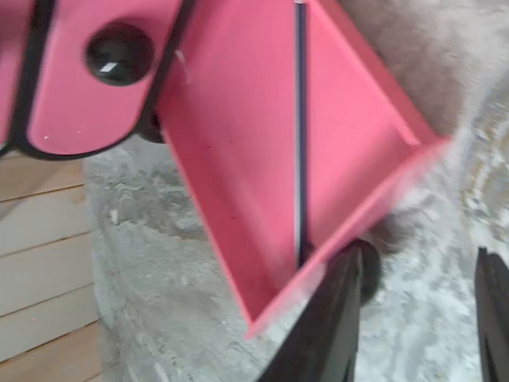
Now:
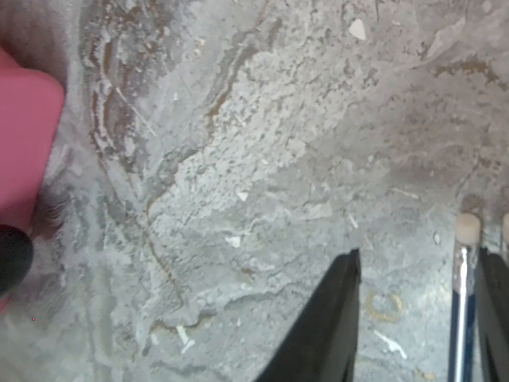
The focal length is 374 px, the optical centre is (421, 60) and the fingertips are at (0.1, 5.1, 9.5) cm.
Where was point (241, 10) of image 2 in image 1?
out of view
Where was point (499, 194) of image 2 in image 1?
out of view
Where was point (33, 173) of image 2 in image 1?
[388, 202]
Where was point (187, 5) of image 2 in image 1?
out of view
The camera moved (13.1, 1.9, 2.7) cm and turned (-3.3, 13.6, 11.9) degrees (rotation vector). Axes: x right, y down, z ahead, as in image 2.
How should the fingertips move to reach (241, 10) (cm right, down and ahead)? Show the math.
Same point in image 1: out of view, so can't triangulate
Depth by eye ≈ 12.6 cm
Right of the camera = (x - centre x) · depth / focal length = (241 - 421) · 12.6 / 374 = -6.1 cm
Down from the camera = (y - centre y) · depth / focal length = (10 - 60) · 12.6 / 374 = -1.7 cm
From the fingertips = (right, down, depth) - fingertips = (-6.1, -1.7, 12.6) - (0.1, 5.1, 9.5) = (-6.2, -6.8, 3.1) cm
Would the fingertips close on that exact spot? no
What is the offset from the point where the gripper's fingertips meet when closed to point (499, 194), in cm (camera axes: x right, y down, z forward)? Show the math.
Same point in image 1: out of view, so can't triangulate
Depth by eye ≈ 10.5 cm
Right of the camera ≈ 2.2 cm
Down from the camera ≈ 3.5 cm
From the fingertips = (right, down, depth) - fingertips = (2.2, 3.5, 10.5) - (0.1, 5.1, 9.5) = (2.1, -1.6, 1.0) cm
Would the fingertips close on that exact spot? no
